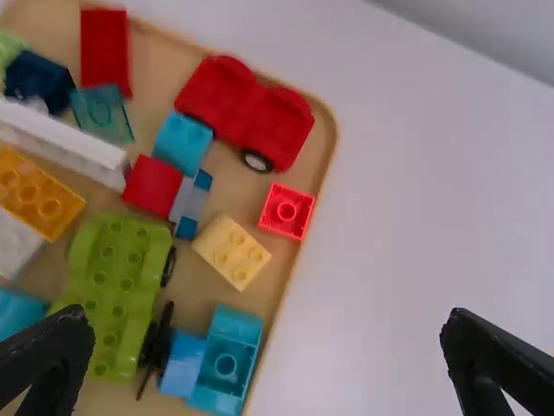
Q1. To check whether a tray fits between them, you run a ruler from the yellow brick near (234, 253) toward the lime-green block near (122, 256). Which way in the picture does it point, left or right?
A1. Left

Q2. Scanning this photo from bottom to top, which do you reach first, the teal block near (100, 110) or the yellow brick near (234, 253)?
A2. The yellow brick

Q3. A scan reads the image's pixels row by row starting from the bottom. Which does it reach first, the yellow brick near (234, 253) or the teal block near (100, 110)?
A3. The yellow brick

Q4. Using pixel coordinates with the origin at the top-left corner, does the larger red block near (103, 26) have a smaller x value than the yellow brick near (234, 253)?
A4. Yes

